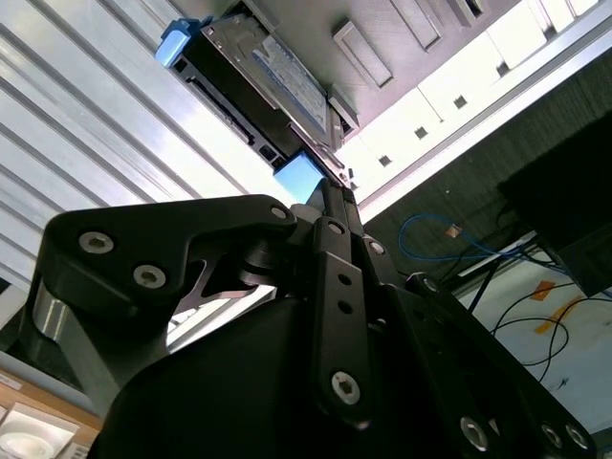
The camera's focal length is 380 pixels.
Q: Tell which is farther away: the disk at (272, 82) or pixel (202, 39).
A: The disk at (272, 82)
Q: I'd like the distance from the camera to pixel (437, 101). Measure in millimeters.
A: 321 millimeters
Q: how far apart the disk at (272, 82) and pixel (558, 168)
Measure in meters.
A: 1.25 meters
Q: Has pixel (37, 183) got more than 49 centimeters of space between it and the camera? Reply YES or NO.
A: NO
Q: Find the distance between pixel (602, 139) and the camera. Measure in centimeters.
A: 110 centimeters
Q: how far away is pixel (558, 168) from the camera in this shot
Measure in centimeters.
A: 115 centimeters
